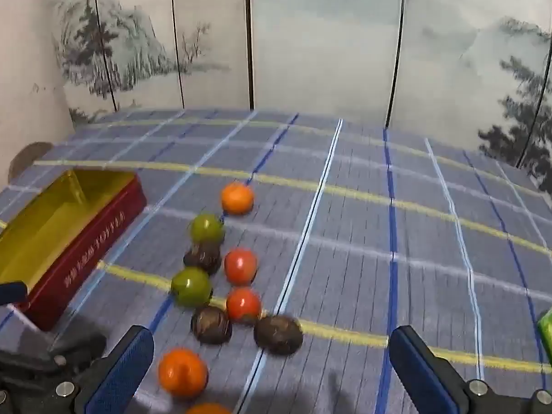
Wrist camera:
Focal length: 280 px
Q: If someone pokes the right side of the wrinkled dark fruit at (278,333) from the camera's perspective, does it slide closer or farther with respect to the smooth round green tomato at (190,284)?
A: closer
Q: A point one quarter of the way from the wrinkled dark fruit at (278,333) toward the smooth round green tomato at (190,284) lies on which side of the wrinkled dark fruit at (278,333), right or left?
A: left
